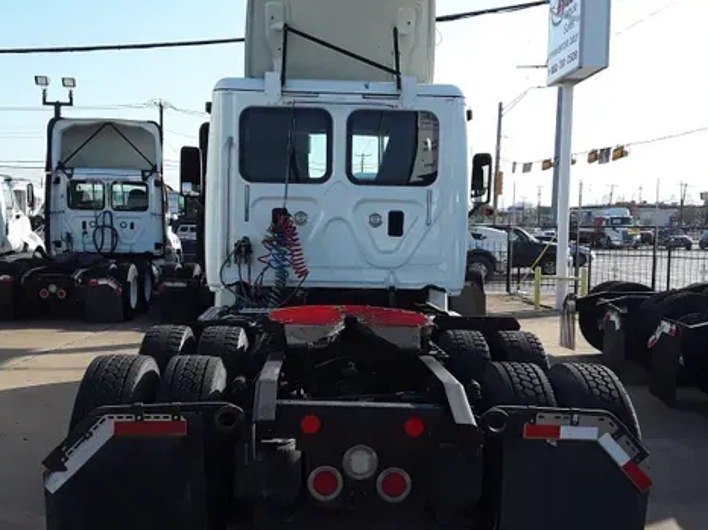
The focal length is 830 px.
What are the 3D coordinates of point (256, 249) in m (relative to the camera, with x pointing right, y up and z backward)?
(-0.79, 0.12, -6.67)

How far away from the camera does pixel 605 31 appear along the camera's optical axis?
1415 cm

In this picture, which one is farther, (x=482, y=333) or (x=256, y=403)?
(x=482, y=333)

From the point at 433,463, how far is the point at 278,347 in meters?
1.32

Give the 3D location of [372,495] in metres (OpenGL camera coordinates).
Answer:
(0.08, -0.94, -3.37)

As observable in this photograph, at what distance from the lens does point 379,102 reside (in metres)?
6.72

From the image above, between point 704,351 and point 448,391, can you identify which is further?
point 704,351

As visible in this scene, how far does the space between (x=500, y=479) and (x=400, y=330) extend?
112 cm

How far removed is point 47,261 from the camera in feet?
49.1

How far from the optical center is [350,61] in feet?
24.4

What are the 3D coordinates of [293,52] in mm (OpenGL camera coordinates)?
(-535, 1895, -7396)

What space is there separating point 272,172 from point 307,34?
1.49 meters

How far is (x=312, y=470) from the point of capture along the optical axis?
132 inches

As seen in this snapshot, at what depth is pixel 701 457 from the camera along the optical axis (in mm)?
6151

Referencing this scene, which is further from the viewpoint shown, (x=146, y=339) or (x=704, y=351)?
(x=704, y=351)

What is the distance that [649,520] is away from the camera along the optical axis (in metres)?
4.87

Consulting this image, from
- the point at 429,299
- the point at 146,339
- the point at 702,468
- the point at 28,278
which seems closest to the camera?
the point at 146,339

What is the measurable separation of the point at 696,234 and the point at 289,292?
191 ft

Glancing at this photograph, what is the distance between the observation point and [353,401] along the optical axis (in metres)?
3.67

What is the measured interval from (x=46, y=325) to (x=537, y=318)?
8.78 metres

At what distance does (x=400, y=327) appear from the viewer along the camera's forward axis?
4.31 meters

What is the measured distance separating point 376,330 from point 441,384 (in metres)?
0.76

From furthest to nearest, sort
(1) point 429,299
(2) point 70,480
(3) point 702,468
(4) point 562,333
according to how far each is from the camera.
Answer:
1. (4) point 562,333
2. (1) point 429,299
3. (3) point 702,468
4. (2) point 70,480
